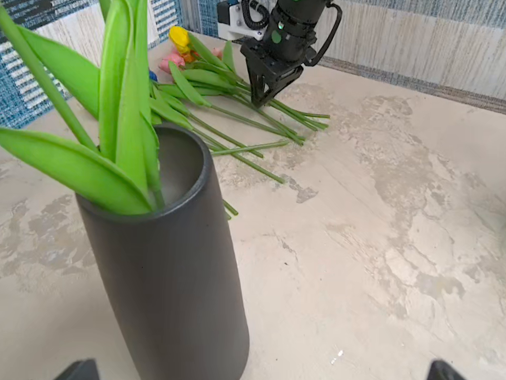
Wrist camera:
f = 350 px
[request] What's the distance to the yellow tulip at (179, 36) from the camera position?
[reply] I'd say 25.5 inches.
